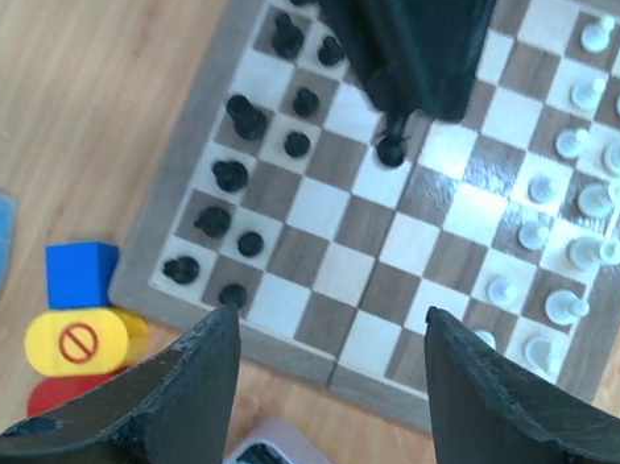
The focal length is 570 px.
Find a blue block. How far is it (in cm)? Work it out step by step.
Pixel: (81, 261)
Endpoints: (81, 243), (84, 308)
Size in pixels = √((84 - 81)² + (308 - 243)²) = 65 px
Real size ≈ 3.8 cm
Depth = focal length × real size / size in pixels = 570 × 3.8 / 65 = 33.3 cm
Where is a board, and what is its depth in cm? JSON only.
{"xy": [391, 240], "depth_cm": 33.4}
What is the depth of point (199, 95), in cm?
34.8
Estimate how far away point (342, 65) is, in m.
0.344
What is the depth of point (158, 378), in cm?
9.5
